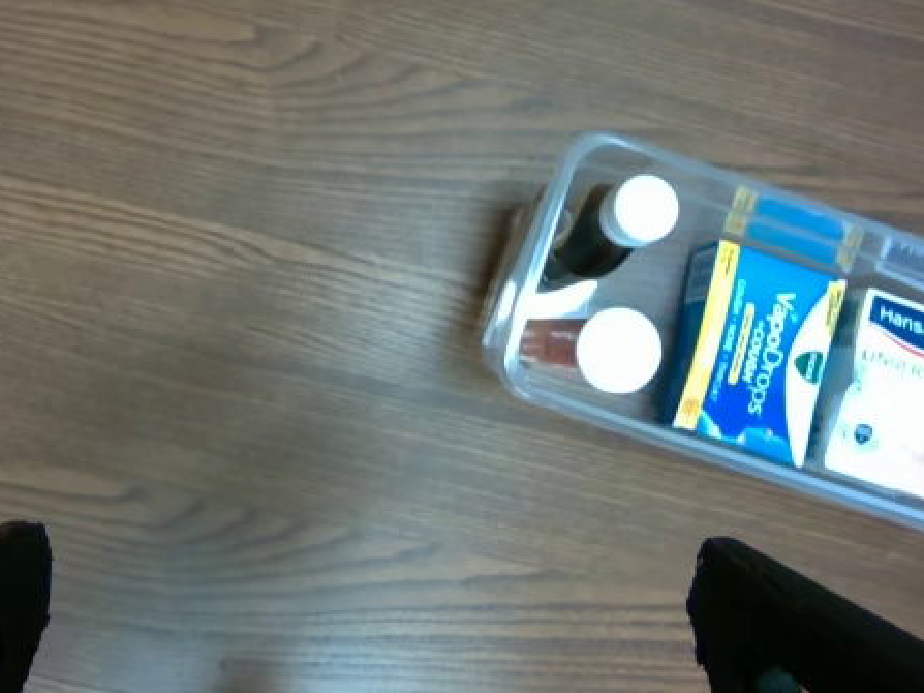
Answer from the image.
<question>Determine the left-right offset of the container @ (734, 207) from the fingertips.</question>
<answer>right: 19.3 centimeters</answer>
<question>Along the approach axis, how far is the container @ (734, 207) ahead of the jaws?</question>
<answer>about 27.3 centimeters</answer>
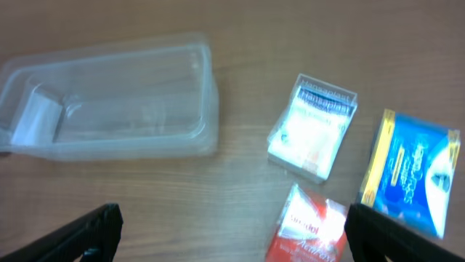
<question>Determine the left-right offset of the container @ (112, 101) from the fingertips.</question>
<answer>left: 21.8 centimeters</answer>
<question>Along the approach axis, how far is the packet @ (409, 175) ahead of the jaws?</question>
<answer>about 14.7 centimeters</answer>
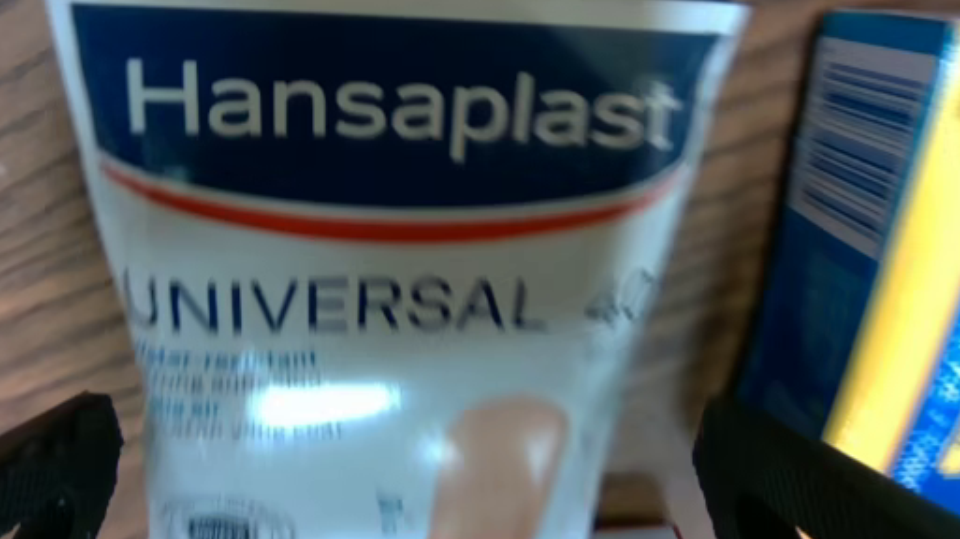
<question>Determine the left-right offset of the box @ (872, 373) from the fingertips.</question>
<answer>right: 8.0 centimeters</answer>
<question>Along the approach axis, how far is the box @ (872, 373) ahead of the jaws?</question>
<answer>about 0.9 centimeters</answer>
